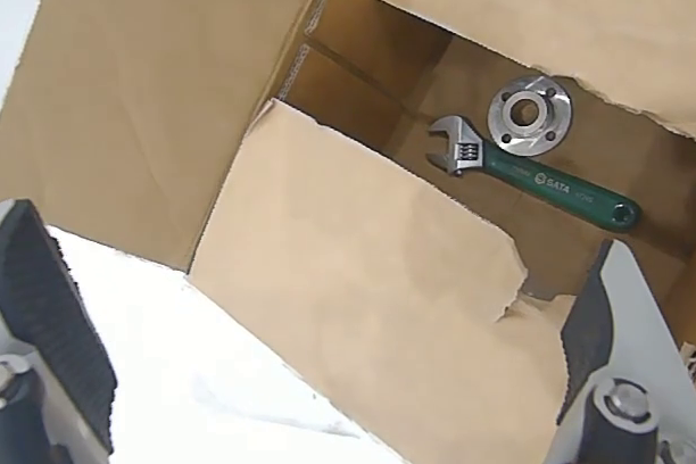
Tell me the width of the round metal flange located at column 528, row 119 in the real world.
0.057 metres
